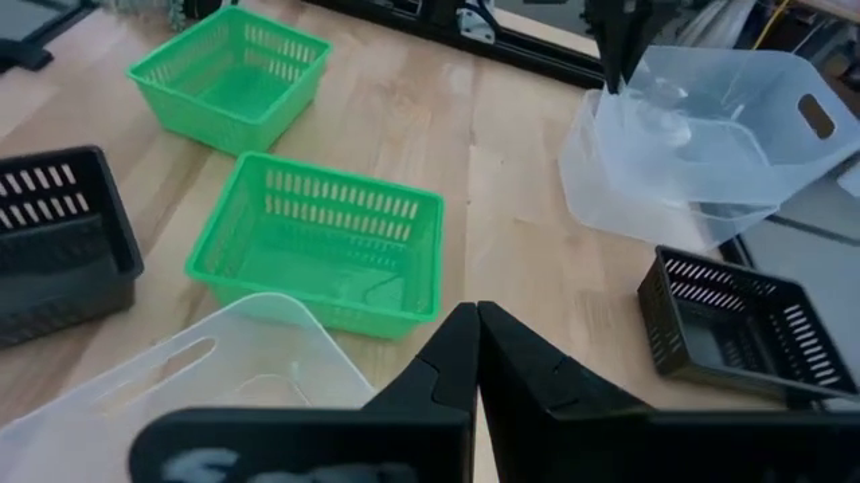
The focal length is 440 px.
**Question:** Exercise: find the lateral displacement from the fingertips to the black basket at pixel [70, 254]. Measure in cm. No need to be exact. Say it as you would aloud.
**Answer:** Left twenty-five centimetres

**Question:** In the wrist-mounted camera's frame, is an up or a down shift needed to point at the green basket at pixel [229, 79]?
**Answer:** Up

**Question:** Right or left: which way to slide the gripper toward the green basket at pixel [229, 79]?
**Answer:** Left

